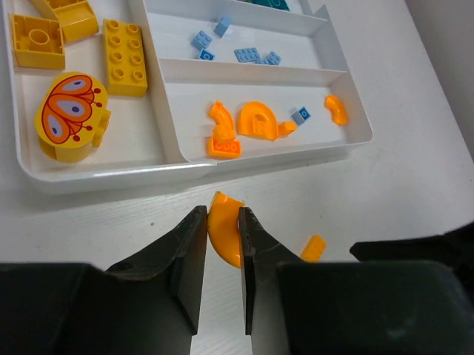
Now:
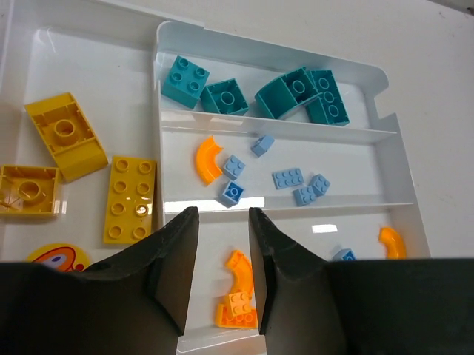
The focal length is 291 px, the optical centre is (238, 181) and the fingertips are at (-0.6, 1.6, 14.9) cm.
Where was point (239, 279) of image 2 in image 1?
[221, 123]
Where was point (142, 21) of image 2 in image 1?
out of view
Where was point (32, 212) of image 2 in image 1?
[46, 53]
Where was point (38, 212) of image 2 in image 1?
[52, 53]
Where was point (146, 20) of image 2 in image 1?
out of view
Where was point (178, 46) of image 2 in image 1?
out of view
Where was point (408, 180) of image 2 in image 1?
[341, 55]
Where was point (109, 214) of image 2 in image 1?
[110, 61]
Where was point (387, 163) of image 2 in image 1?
[323, 48]
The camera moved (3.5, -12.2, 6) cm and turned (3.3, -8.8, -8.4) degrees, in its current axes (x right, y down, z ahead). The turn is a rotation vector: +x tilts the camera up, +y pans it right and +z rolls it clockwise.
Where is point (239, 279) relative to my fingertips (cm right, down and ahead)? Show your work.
In image 1: (221, 123)
Lens distortion: small
Corrected for the turn = (221, 123) rotated by (-3.3, 8.8, 8.4) degrees = (273, 141)
Shift in y = 141 - 279 = -138 px
Pixels from centre = 141 - 181 = -40 px
Depth = (focal length * move down - pixels from centre * move ahead) / shift = (291 * (-12.2) - (-40) * 6) / (-138) = (-3550.2 - (-240)) / (-138) = -3310.2 / (-138) = 24.0 cm
Right of the camera = (x - centre x) * depth / focal length = (239 - 238) * 24.0 / 291 = 0.1 cm
Down from the camera = (y - centre y) * depth / focal length = (279 - 181) * 24.0 / 291 = 8.1 cm
Offset = (right, down, depth) - fingertips = (0.1, 8.1, 24.0) - (-0.6, 1.6, 14.9) = (0.7, 6.5, 9.1) cm
Is that point where the fingertips would close? no
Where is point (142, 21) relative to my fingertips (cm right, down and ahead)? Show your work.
In image 1: out of view, so can't triangulate
Estimated depth ≈ 23.6 cm
Right of the camera ≈ -7.9 cm
Down from the camera ≈ -13.2 cm
Offset = (right, down, depth) - fingertips = (-7.9, -13.2, 23.6) - (-0.6, 1.6, 14.9) = (-7.3, -14.8, 8.7) cm
Is that point where the fingertips would close? no
